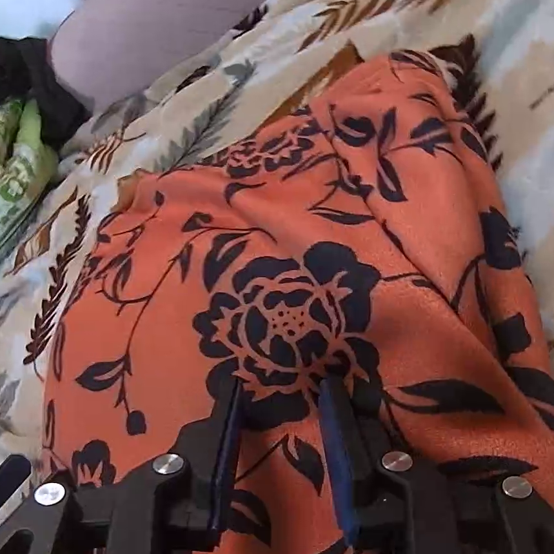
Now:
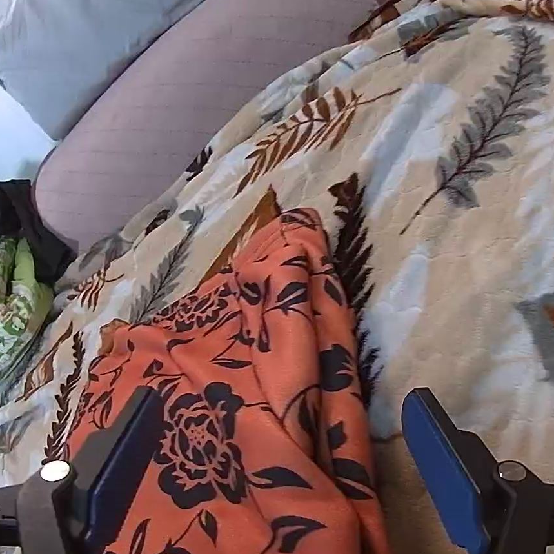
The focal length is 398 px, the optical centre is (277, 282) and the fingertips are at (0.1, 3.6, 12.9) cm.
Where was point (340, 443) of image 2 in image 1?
[523, 345]
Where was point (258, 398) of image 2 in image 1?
[403, 269]
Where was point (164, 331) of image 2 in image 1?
[214, 176]
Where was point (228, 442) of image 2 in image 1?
[350, 335]
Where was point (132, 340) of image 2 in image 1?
[162, 190]
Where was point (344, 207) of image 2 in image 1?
[459, 66]
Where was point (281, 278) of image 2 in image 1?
[412, 113]
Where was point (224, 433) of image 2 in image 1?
[342, 321]
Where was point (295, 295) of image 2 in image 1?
[437, 133]
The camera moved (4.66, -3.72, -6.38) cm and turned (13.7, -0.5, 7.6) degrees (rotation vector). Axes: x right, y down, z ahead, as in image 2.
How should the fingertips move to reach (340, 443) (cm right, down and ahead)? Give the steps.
Same point in image 1: (523, 345)
Lens distortion: too large to triangulate
Depth: about 15.3 cm
Right of the camera: about 2.6 cm
Down from the camera: about 6.6 cm
From the fingertips = (right, down, depth) - fingertips = (2.6, 6.6, 15.3) - (0.1, 3.6, 12.9) = (2.5, 3.0, 2.4) cm
Between the fingers? no
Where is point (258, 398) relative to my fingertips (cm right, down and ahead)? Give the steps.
Same point in image 1: (403, 269)
Lens distortion: small
Corrected for the turn = (403, 269) rotated by (-13.7, 0.5, -7.6) degrees = (412, 348)
Disparity in x = 412 - 258 = 154 px
Pixels from centre = 412 - 277 = 135 px
Depth = (focal length * move right - pixels from centre * move ahead) / disparity = (398 * 4.66 - 135 * (-6.38)) / 154 = (1854.68 - (-861.3)) / 154 = 2715.98 / 154 = 17.6 cm
Right of the camera: about -0.9 cm
Down from the camera: about 5.3 cm
From the fingertips = (right, down, depth) - fingertips = (-0.9, 5.3, 17.6) - (0.1, 3.6, 12.9) = (-1.0, 1.7, 4.7) cm
Between the fingers? no
